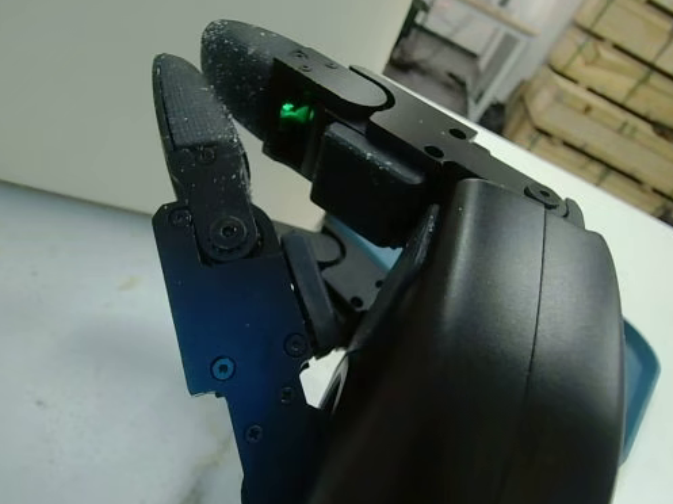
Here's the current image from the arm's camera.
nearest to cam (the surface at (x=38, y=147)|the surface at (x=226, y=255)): the surface at (x=226, y=255)
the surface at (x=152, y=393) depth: 155 mm
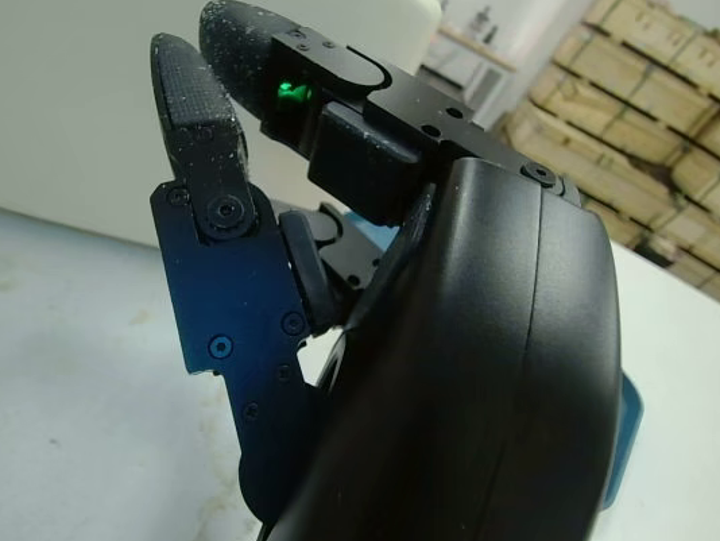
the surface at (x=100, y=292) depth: 178 mm
